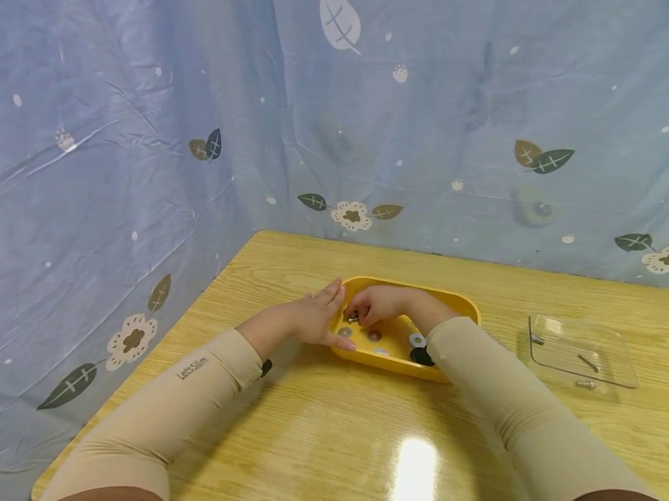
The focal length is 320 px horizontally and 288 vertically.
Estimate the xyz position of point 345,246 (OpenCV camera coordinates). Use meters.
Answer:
(0.027, -0.011, 0.771)

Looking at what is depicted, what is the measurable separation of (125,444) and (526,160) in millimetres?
645

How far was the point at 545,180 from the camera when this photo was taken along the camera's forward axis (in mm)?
520

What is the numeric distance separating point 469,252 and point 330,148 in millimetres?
377

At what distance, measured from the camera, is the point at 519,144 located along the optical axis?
0.495 metres

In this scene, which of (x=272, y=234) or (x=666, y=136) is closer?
(x=666, y=136)

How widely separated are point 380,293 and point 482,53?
0.403 metres

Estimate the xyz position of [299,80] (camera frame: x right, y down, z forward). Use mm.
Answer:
(-57, -307, 537)

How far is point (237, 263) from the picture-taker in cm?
73.3

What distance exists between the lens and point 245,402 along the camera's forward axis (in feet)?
1.597

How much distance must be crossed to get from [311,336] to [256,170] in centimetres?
42.5

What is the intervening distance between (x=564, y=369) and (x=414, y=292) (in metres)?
0.281

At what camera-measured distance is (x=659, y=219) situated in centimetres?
51.2

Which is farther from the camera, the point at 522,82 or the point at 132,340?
the point at 132,340

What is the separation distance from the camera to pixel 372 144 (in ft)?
1.894

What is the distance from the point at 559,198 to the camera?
53.5 centimetres

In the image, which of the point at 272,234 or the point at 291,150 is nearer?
the point at 291,150

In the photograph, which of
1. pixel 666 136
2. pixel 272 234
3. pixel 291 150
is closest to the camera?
pixel 666 136

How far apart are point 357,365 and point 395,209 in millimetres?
340

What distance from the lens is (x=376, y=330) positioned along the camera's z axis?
0.561 meters

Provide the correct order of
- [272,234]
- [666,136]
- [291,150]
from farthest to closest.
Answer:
[272,234]
[291,150]
[666,136]

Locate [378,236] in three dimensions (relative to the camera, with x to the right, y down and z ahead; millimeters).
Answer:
(100, -35, 727)

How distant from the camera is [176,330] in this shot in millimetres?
598
